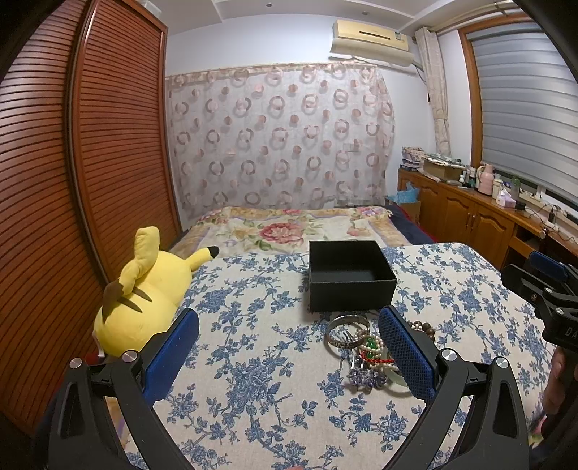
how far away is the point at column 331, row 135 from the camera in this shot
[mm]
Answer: 1977 millimetres
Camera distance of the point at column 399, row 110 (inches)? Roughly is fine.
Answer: 73 inches
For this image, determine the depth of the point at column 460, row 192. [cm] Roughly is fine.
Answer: 127 centimetres
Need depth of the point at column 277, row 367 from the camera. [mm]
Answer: 243 millimetres
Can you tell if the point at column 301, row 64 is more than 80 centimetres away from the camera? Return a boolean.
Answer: True
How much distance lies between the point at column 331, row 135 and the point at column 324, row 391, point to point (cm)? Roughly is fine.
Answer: 220 centimetres
